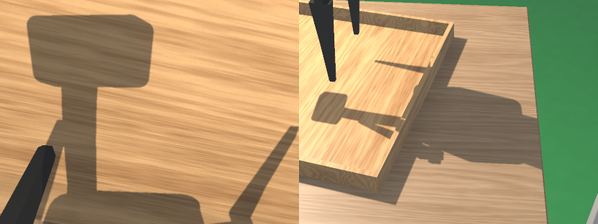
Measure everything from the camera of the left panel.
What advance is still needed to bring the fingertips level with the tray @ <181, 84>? 0.043 meters.
